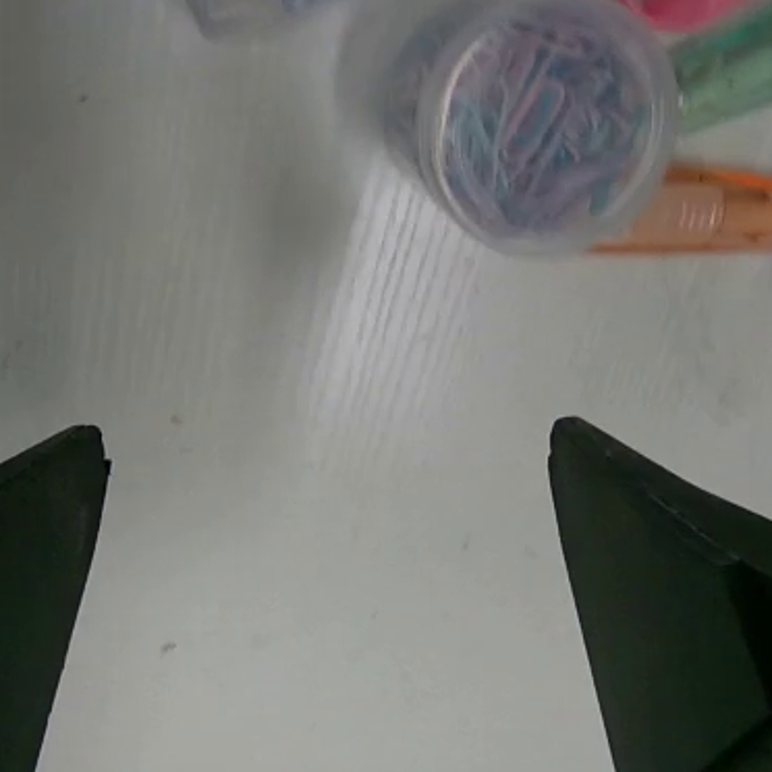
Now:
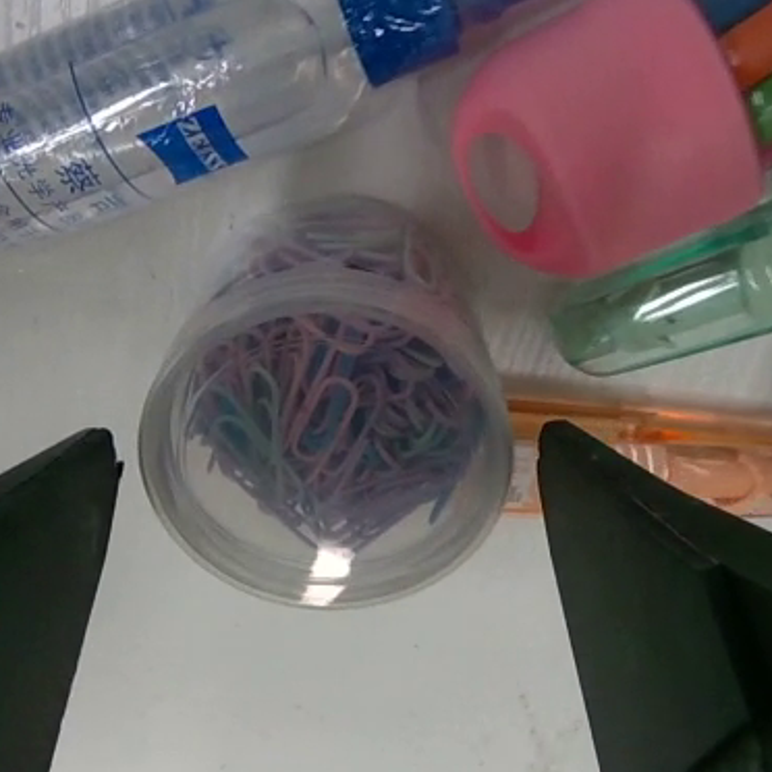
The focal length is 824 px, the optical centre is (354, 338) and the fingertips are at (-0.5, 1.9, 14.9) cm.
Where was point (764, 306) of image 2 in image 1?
out of view
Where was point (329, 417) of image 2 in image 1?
[538, 118]
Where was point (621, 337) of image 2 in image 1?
[697, 98]
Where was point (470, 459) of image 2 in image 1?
[631, 152]
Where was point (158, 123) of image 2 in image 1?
out of view
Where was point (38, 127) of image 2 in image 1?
out of view
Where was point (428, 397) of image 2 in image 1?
[608, 102]
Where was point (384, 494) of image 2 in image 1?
[567, 185]
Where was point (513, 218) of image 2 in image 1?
out of view
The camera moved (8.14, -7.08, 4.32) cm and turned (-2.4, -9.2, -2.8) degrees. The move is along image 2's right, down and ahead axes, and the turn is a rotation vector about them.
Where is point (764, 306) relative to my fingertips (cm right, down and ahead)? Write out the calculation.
Same point in image 1: out of view, so can't triangulate
Depth ≈ 15.9 cm
Right of the camera = (x − centre x) × depth / focal length = (764 − 354) × 15.9 / 824 = 7.9 cm
Down from the camera = (y − centre y) × depth / focal length = (306 − 338) × 15.9 / 824 = -0.6 cm
From the fingertips = (right, down, depth) − fingertips = (7.9, -0.6, 15.9) − (-0.5, 1.9, 14.9) = (8.4, -2.5, 1.0) cm
Between the fingers? no
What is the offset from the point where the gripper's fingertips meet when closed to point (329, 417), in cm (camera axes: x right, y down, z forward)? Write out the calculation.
Same point in image 1: (538, 118)
Lens distortion: small
Corrected for the turn = (538, 118) rotated by (2.4, 9.2, 2.8) degrees = (699, 81)
Parallax in x = 699 − 329 = 370 px
Pixels from centre = 699 − 354 = 345 px
Depth = (focal length × move right − pixels from centre × move ahead) / parallax = (824 × 8.14 − 345 × 4.32) / 370 = (6707.36 − 1490.4) / 370 = 5216.96 / 370 = 14.1 cm
Right of the camera = (x − centre x) × depth / focal length = (329 − 354) × 14.1 / 824 = -0.4 cm
Down from the camera = (y − centre y) × depth / focal length = (417 − 338) × 14.1 / 824 = 1.4 cm
From the fingertips = (right, down, depth) − fingertips = (-0.4, 1.4, 14.1) − (-0.5, 1.9, 14.9) = (0.1, -0.5, -0.8) cm
Between the fingers? yes
